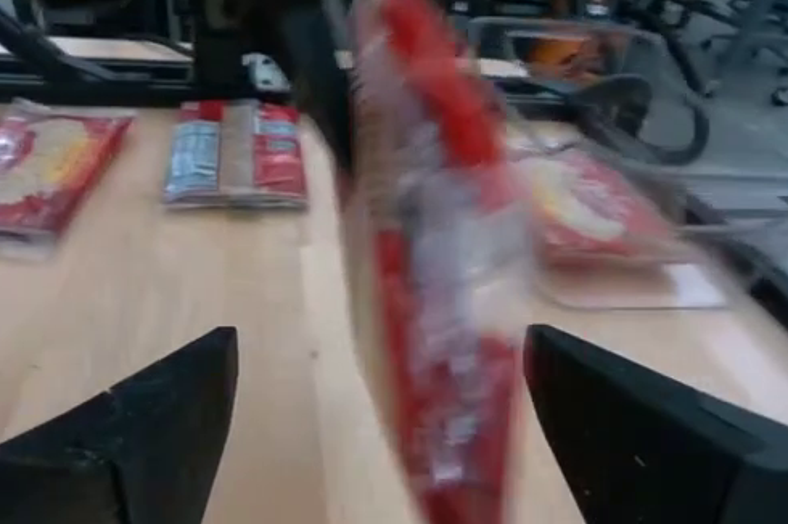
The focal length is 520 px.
the bag @ (x=438, y=270) left-right relation to gripper: right
tool-frame up/down offset to the bag @ (x=438, y=270) (centimeters; use signs: + is down): -1.6
